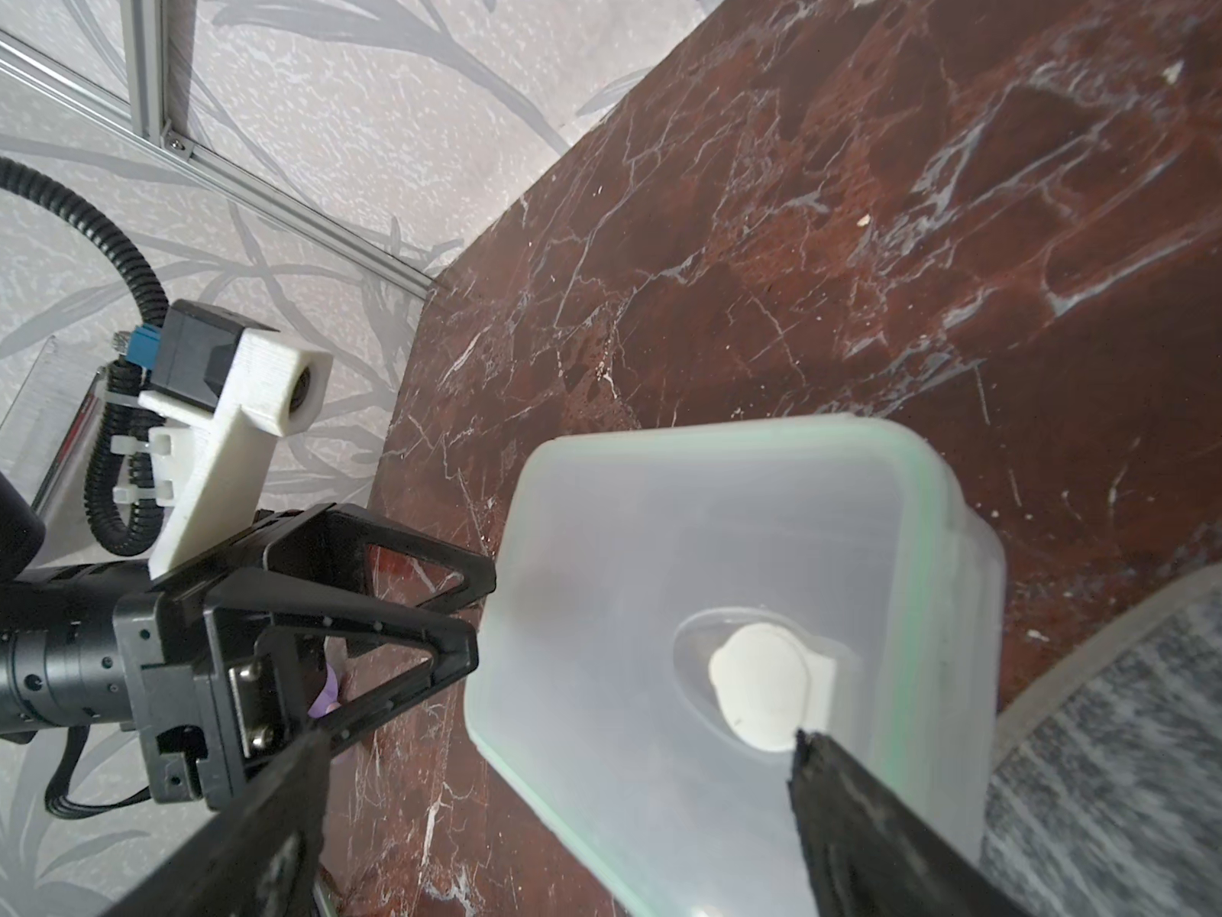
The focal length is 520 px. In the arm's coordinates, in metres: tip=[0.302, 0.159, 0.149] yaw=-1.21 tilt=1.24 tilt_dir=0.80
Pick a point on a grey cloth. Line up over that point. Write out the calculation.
Grey cloth: at (1148, 797)
Where the gripper would land: (896, 784)
Gap right in the image ~ 0.058 m
Gap up in the image ~ -0.004 m
Image right, in the arm's axes = (cos(yaw), sin(yaw)) = (cos(-1.21), sin(-1.21)) = (0.353, -0.936)
Image up, in the arm's axes = (-sin(yaw), cos(yaw)) = (0.936, 0.353)
Move = gap right * image right + gap up * image up = 0.058 * (0.353, -0.936) + (-0.004) * (0.936, 0.353) = (0.017, -0.056) m
Target = tip + move = (0.302, 0.159) + (0.017, -0.056) = (0.319, 0.103) m
Distance to move = sqrt(0.017**2 + (-0.056)**2) = 0.059 m
Lined up before the move (within 0.02 m)? 0.059 >= 0.02, so no
